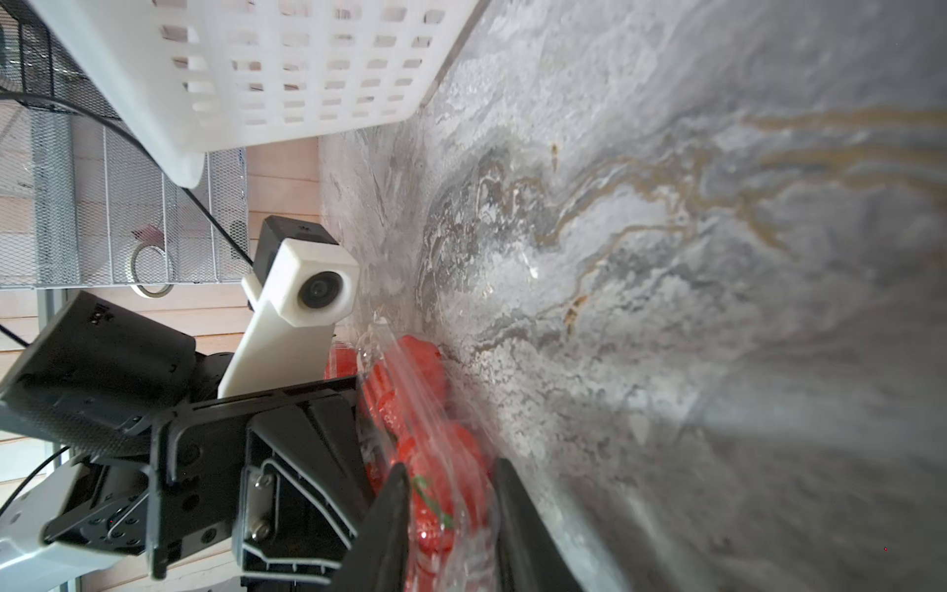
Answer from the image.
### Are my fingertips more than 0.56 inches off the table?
Yes.

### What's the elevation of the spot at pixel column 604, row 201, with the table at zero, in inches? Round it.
About 0 inches.

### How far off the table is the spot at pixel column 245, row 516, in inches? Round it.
About 3 inches.

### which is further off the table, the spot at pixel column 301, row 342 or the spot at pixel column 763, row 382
The spot at pixel column 301, row 342.

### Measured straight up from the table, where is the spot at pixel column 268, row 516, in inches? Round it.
About 3 inches.

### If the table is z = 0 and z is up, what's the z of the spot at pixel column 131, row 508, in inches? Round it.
About 6 inches.

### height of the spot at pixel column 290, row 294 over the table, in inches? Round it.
About 3 inches.

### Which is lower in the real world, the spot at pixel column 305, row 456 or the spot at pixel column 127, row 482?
The spot at pixel column 305, row 456.

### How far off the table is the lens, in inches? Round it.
About 3 inches.

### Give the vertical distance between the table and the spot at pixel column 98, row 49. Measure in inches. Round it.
About 4 inches.

